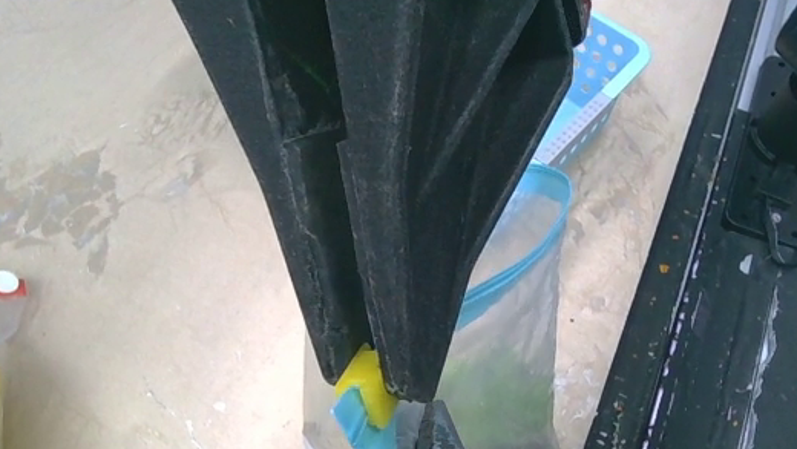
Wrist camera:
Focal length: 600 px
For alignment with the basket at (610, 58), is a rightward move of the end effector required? yes
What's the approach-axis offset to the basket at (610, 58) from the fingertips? The approach depth from the fingertips to the basket at (610, 58) is about 37.3 centimetres.
